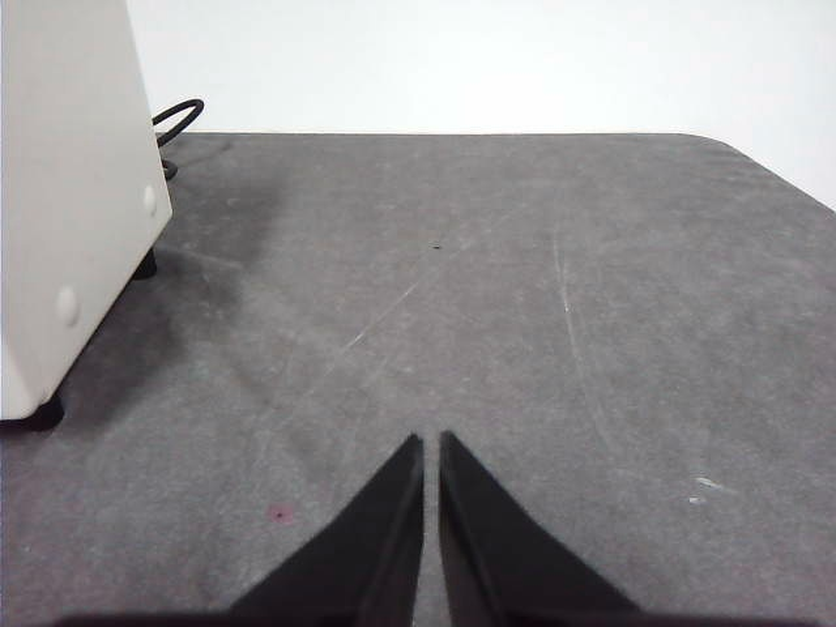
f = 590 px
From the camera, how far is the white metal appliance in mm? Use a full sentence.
The estimated depth of the white metal appliance from the camera is 287mm.
